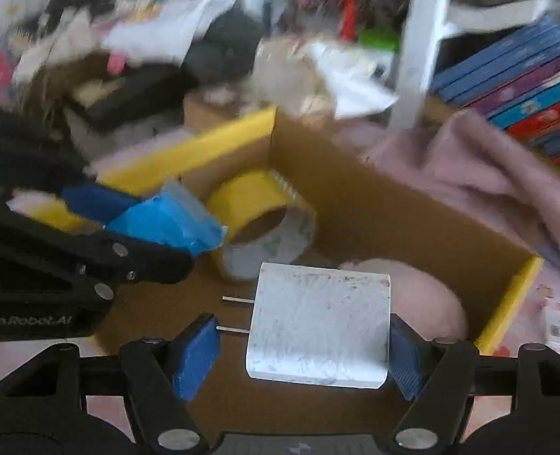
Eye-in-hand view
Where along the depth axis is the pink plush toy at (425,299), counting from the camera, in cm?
22.9cm.

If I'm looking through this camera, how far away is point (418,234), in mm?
264mm.

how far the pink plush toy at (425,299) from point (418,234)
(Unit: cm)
5.3cm.

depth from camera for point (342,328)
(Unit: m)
0.124m.

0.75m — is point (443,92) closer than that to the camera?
Yes.

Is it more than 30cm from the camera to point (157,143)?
Yes.

